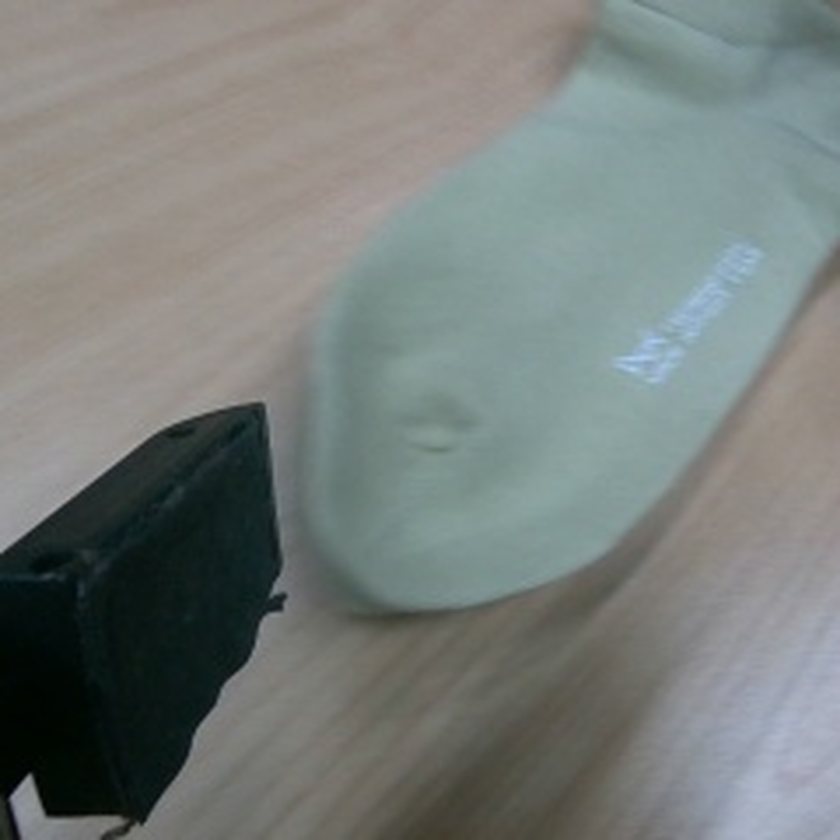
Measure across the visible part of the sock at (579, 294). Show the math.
Real span ≈ 8.0 cm
Edge pixels: (450, 176), (718, 423)
Span in pixels = √((718 - 450)² + (423 - 176)²) = 364 px
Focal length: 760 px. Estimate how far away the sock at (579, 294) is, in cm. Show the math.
Depth = focal length × real span / span in pixels = 760 × 8.0 / 364 = 16.7 cm
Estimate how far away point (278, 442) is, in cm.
14.4
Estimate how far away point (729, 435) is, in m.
0.160
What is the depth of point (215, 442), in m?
0.083
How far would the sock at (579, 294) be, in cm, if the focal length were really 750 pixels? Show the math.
Depth = focal length × real span / span in pixels = 750 × 8.0 / 364 = 16.5 cm
